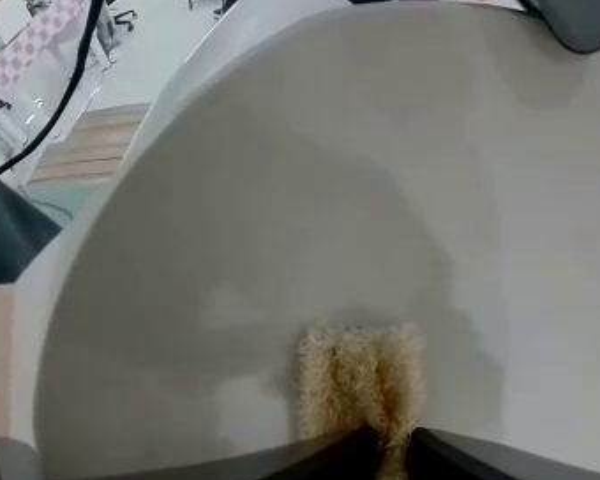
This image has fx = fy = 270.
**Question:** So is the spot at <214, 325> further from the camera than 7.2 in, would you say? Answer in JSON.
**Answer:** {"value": false}

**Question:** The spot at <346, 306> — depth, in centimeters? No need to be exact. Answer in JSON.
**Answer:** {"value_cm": 9}

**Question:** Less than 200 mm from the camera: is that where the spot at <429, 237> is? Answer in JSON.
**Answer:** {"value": true}

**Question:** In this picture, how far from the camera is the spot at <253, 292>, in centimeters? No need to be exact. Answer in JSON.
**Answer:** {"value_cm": 10}

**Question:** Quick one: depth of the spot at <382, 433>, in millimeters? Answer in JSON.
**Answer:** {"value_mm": 85}

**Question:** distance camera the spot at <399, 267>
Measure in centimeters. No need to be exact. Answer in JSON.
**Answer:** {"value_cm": 9}

